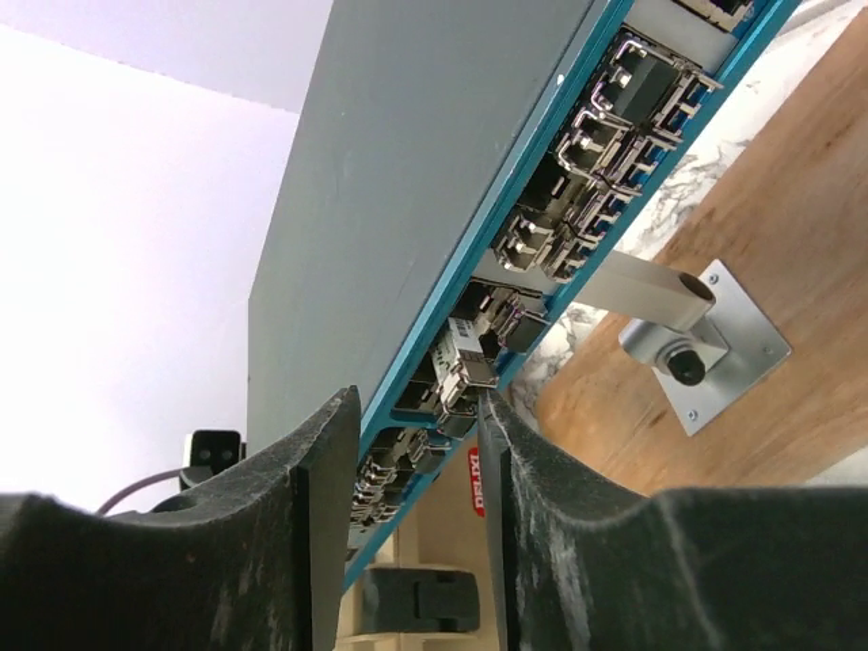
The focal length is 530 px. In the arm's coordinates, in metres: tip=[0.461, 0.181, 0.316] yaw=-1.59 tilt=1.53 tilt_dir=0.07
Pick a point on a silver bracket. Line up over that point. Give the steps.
Silver bracket: at (757, 346)
Going straight down, the gripper lands at: (441, 403)
Offset right in the image ~ -0.064 m (measured in the arm's xy plane; from this camera angle, the point appears right of the landing spot)
Offset up in the image ~ 0.127 m
Image right, in the arm's axes = (cos(yaw), sin(yaw)) = (cos(-1.59), sin(-1.59)) = (-0.019, -1.000)
Image up, in the arm's axes = (-sin(yaw), cos(yaw)) = (1.000, -0.019)
Move = offset right * image right + offset up * image up = -0.064 * (-0.019, -1.000) + 0.127 * (1.000, -0.019) = (0.128, 0.062) m
Target = tip + move = (0.461, 0.181) + (0.128, 0.062) = (0.589, 0.243) m
Length of the move = sqrt(0.128**2 + 0.062**2) = 0.142 m
Lined up before the move (within 0.02 m)? 0.142 >= 0.02, so no
